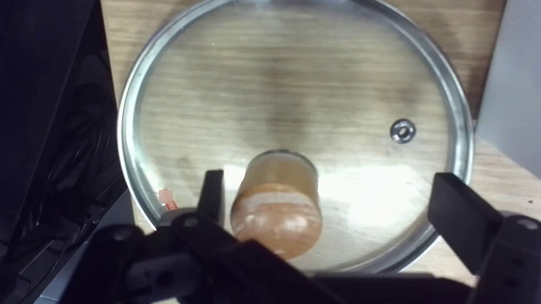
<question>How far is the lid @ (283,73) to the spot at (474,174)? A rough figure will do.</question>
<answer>11 cm.</answer>
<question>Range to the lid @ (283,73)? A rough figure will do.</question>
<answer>20 cm.</answer>
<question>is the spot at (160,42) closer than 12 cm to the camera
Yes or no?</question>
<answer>No.</answer>
